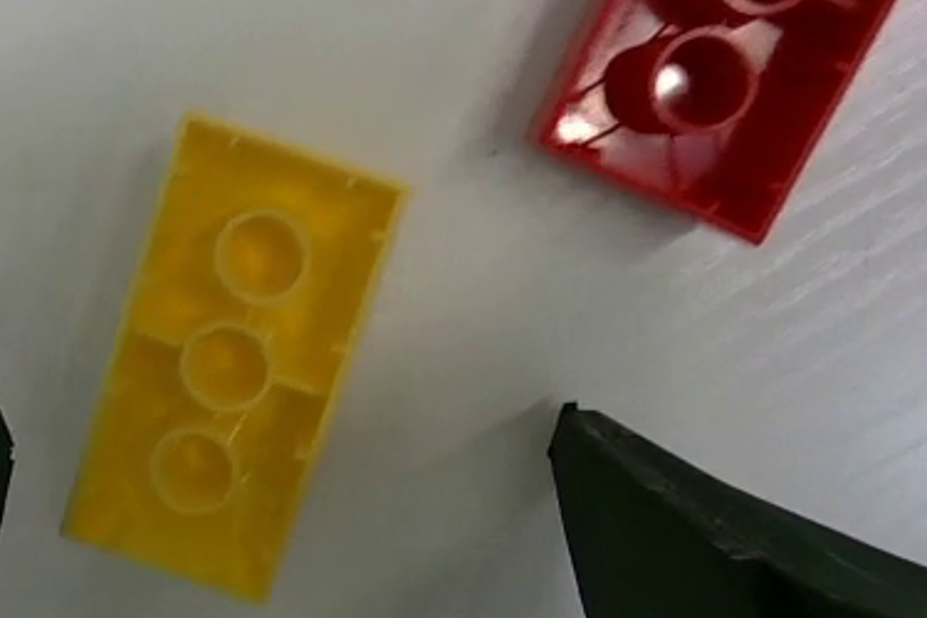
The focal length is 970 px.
Are you pointing at the yellow brick closely enough that the miss is under 1 centimetre? (yes/no) Answer: no
what is distance of the yellow brick to the camera
(Unit: centimeters) No need to be exact. Spell it out. Answer: thirteen centimetres
